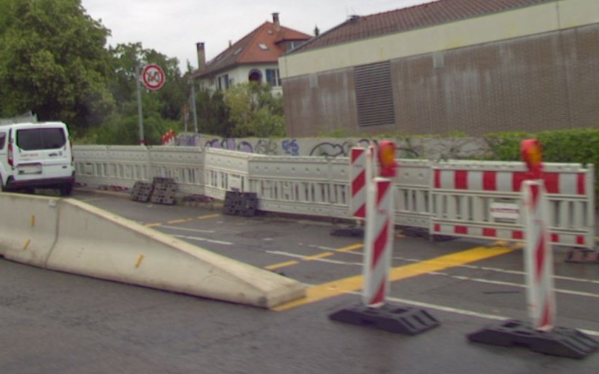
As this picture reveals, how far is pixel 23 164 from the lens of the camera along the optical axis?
673 inches

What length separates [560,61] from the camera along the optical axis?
21238 mm

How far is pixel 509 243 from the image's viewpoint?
391 inches

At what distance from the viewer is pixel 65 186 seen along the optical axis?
58.0ft

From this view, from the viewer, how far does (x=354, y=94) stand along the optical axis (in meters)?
25.6

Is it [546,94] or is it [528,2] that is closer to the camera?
[546,94]

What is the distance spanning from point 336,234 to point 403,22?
706 inches

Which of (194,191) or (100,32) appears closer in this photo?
(194,191)

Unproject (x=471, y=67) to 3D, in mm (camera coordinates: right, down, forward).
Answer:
(5239, -3575, 22851)

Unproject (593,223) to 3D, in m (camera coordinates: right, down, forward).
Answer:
(3.46, 0.40, 9.08)

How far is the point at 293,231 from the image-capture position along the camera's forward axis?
39.0ft

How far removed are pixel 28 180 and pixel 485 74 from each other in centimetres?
1361

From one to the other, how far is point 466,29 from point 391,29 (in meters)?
4.23

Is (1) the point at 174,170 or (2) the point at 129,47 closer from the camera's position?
(1) the point at 174,170

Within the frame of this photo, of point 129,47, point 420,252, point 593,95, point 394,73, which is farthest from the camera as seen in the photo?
point 129,47

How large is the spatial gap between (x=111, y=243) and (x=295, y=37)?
60.5 m

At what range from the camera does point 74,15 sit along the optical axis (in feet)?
111

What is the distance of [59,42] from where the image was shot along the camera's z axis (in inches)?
1232

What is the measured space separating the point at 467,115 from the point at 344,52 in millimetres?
4987

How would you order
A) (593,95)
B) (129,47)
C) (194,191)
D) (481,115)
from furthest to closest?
(129,47)
(481,115)
(593,95)
(194,191)

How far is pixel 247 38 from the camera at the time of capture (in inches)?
2822

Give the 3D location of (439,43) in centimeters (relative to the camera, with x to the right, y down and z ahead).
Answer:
(437, -444, 2344)

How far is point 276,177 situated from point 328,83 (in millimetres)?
13629
